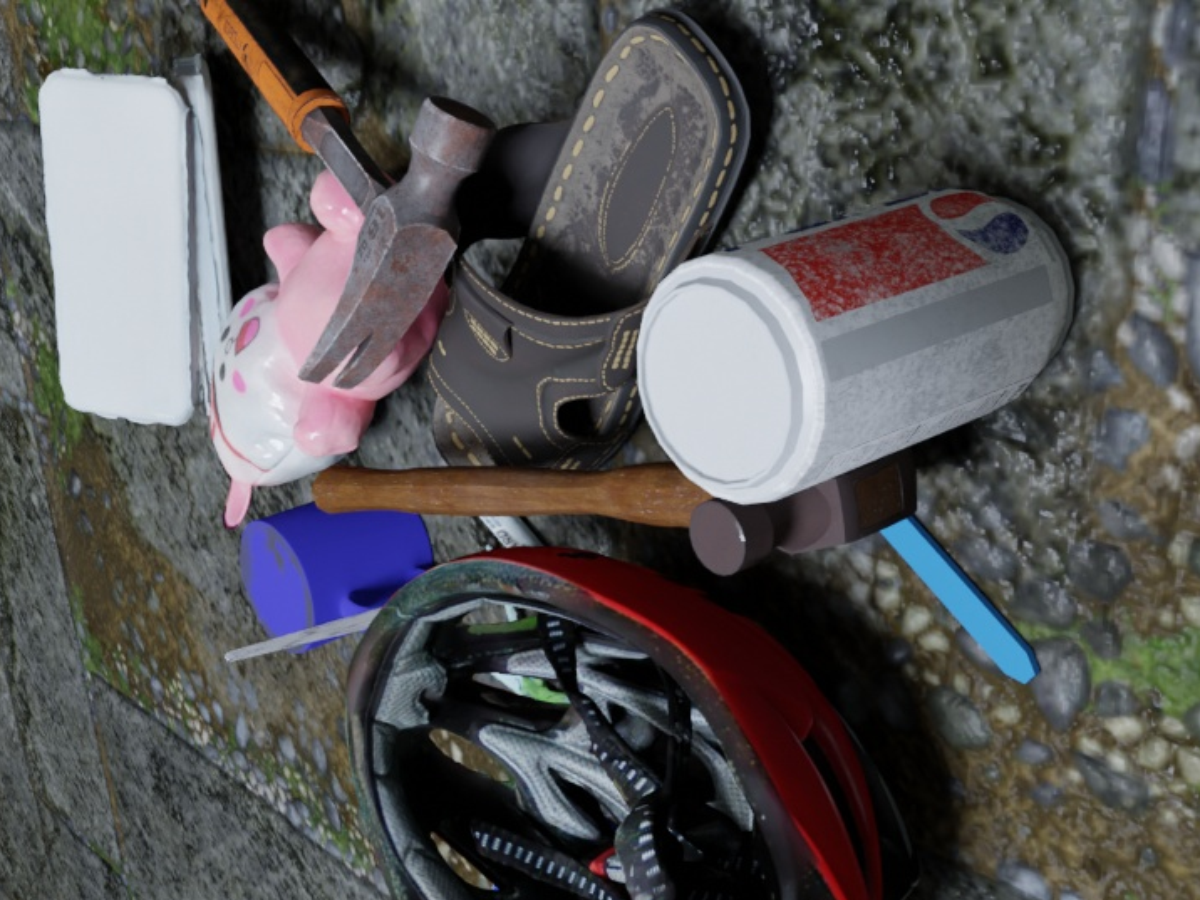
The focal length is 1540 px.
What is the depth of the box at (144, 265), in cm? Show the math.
Opposite edges: (123, 74), (153, 425)
Physical span ~ 20.9 cm
Apparent span = sqrt((153 - 123)**2 + (425 - 74)**2) = 352 px
Depth = focal length * physical span / apparent span = 1540 * 20.9 / 352 = 91.4 cm
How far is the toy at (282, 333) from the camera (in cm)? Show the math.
Opposite edges: (325, 170), (230, 528)
Physical span ~ 20.1 cm
Apparent span = sqrt((325 - 230)**2 + (528 - 170)**2) = 370 px
Depth = focal length * physical span / apparent span = 1540 * 20.1 / 370 = 83.7 cm
